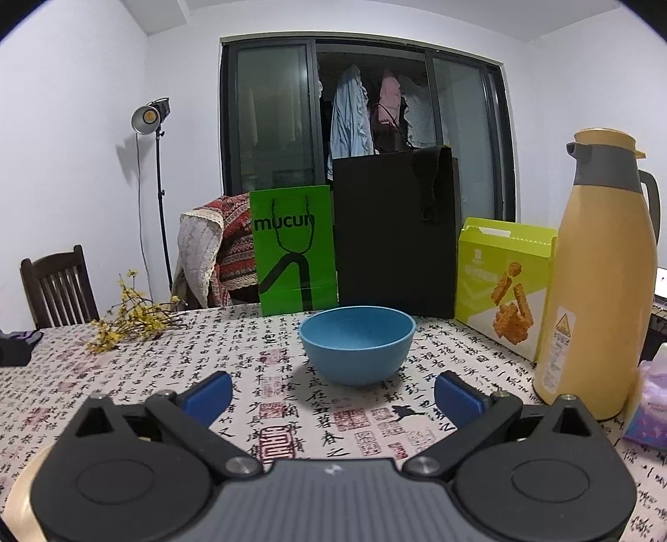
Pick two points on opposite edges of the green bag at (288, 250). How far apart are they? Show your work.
Real size ≈ 17.3 cm
Edge pixels: (254, 253), (333, 247)
Size in pixels = √((333 - 254)² + (253 - 247)²) = 79 px
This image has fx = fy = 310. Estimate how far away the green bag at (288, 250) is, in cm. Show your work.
Distance = focal length × real size / size in pixels = 310 × 17.3 / 79 = 67.9 cm
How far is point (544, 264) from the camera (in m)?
0.357
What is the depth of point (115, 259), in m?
1.461
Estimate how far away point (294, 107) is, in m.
1.926
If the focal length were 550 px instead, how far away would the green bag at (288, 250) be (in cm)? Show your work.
Distance = focal length × real size / size in pixels = 550 × 17.3 / 79 = 120.4 cm
